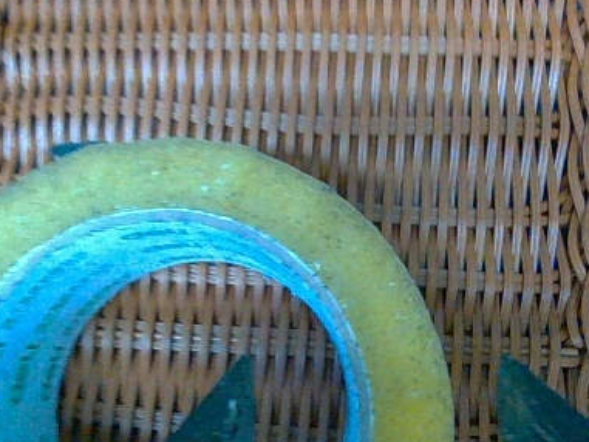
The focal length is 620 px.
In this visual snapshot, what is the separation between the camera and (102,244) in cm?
12.8

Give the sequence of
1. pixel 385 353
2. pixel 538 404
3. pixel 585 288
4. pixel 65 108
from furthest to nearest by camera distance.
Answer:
pixel 65 108 → pixel 585 288 → pixel 385 353 → pixel 538 404

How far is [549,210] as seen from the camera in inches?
6.53

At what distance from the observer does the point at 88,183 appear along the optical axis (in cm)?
12.0

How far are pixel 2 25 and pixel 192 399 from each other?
4.92 inches

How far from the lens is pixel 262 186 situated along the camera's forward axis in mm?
117

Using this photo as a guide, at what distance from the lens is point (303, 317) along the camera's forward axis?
0.162 metres

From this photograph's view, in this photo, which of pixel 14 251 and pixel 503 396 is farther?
pixel 14 251

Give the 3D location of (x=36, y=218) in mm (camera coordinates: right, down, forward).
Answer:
(-49, 0, 118)

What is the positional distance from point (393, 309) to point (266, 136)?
8.2cm

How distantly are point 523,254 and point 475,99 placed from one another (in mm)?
45

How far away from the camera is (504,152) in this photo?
0.560 ft

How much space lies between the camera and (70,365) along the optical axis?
16.2cm

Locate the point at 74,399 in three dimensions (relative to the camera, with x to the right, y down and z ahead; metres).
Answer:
(-0.057, 0.046, 0.159)

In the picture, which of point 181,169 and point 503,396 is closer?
point 503,396

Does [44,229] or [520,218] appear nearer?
[44,229]

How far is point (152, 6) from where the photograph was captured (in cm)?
18.8

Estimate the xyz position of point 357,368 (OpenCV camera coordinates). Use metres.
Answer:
(0.011, 0.026, 0.107)

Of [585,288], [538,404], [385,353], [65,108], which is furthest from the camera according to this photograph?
[65,108]

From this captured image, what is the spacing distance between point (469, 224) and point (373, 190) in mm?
28

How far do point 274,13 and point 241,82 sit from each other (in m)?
0.024

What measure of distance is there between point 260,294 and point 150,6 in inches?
3.69

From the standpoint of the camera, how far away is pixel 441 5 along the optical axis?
0.593 feet
